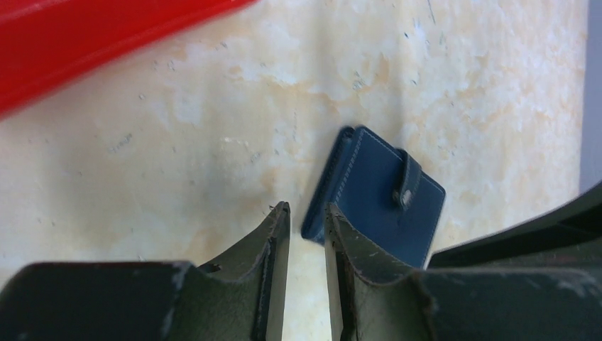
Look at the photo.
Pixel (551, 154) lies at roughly 0.39m from the camera.
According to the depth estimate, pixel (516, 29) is 0.32m from the camera.
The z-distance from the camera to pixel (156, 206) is 0.14m.
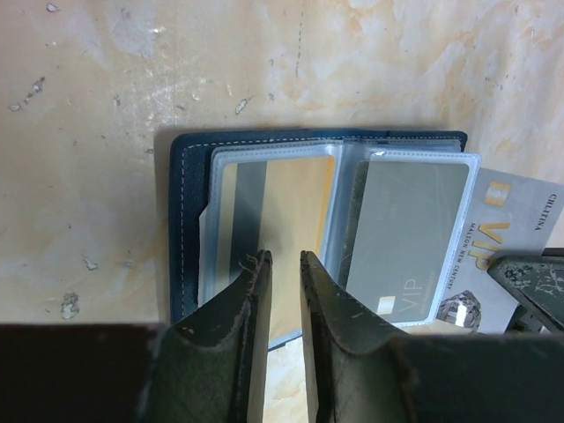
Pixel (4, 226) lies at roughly 0.10m from the camera.
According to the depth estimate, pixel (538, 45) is 0.25m from the camera.
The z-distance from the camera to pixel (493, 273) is 0.18m.
